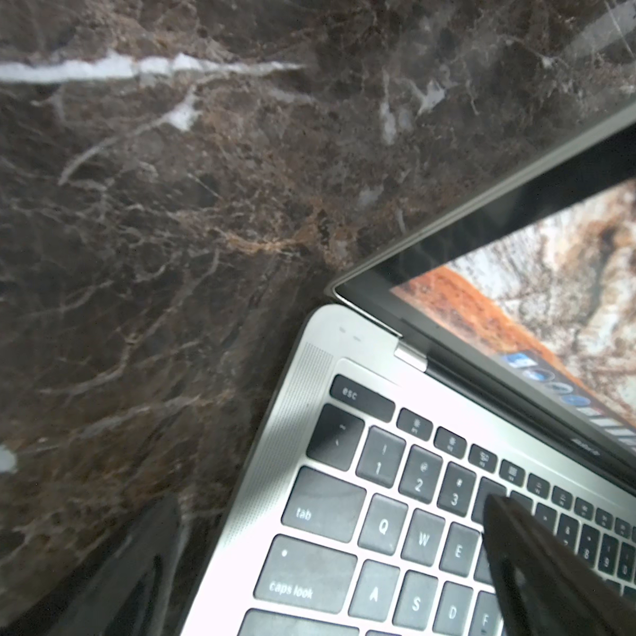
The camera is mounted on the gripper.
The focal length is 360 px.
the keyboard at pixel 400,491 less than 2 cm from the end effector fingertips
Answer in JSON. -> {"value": false}
